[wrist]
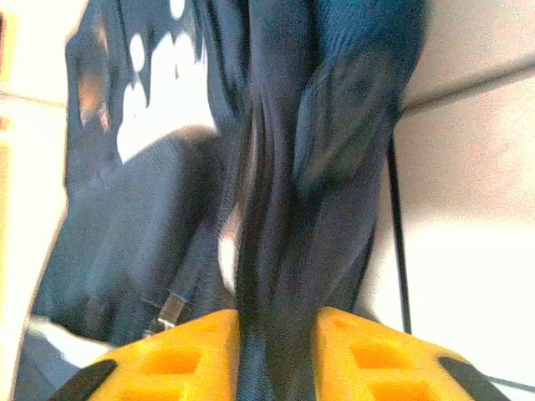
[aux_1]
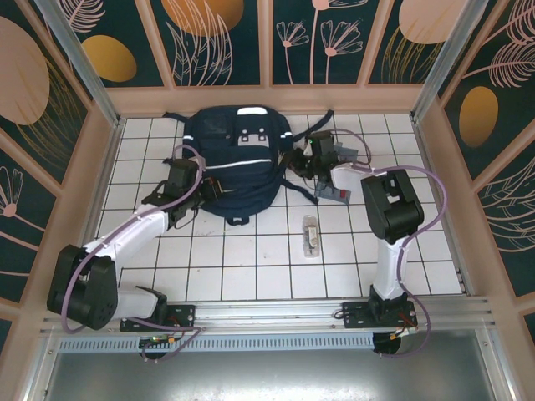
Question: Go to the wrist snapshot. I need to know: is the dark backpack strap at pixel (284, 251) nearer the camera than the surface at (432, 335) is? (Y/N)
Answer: Y

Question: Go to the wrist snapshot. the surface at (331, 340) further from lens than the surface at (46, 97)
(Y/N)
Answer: N

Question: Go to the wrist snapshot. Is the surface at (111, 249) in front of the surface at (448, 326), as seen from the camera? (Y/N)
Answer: N

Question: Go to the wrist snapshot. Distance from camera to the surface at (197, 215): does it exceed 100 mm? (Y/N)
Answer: Y

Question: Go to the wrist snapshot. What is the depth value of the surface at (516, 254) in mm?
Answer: 105

